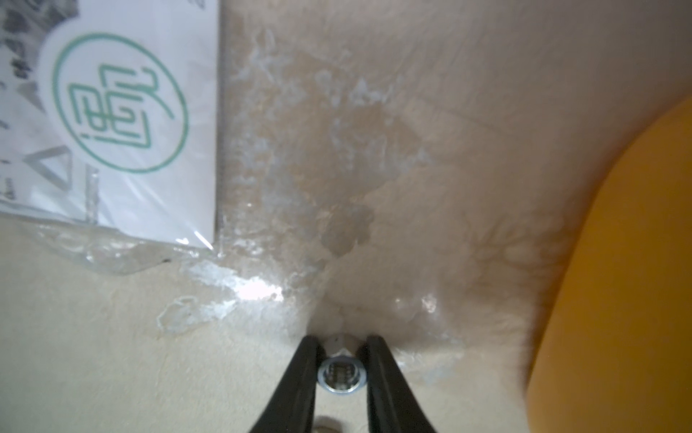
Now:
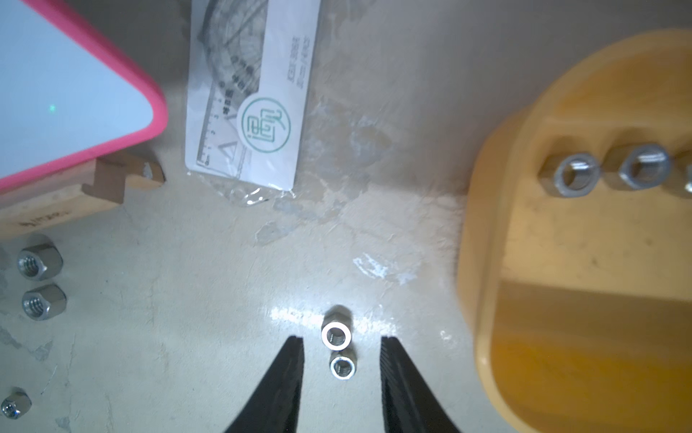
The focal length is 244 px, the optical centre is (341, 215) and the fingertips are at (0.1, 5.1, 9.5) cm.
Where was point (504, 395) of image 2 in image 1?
out of view
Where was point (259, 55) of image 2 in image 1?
out of view
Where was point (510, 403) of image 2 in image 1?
out of view
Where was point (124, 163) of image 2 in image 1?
out of view
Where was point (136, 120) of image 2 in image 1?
out of view
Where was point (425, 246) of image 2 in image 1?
[473, 330]
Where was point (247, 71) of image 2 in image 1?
out of view
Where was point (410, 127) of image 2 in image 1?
[464, 108]
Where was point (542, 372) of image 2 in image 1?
out of view
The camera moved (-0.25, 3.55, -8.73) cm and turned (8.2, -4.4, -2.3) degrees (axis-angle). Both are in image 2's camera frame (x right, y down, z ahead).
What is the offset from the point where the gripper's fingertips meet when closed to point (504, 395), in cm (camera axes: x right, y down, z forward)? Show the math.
In image 1: out of view, so can't triangulate
Estimated depth ~ 11.9 cm
Right of the camera ~ 8.0 cm
Down from the camera ~ 8.2 cm
Offset = (right, down, depth) - fingertips = (8.0, 8.2, 11.9) - (0.1, 5.1, 9.5) = (7.9, 3.1, 2.4) cm
Between the fingers? no
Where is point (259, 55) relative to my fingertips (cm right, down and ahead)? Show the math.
In image 1: out of view, so can't triangulate
Estimated depth ~ 15.4 cm
Right of the camera ~ -5.2 cm
Down from the camera ~ -9.4 cm
Offset = (right, down, depth) - fingertips = (-5.2, -9.4, 15.4) - (0.1, 5.1, 9.5) = (-5.3, -14.5, 5.9) cm
Between the fingers? no
